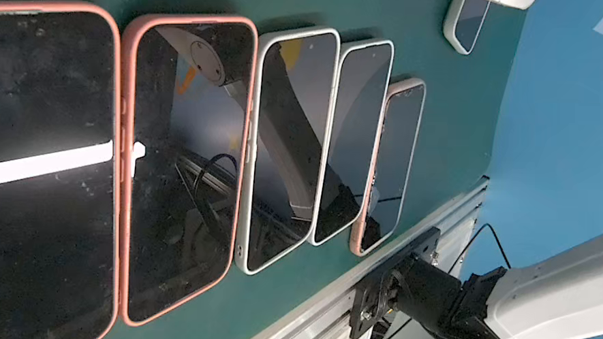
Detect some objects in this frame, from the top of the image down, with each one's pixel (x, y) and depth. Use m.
smartphone with pink case: [187, 92]; 0.215 m
smartphone with pink case: [382, 202]; 0.430 m

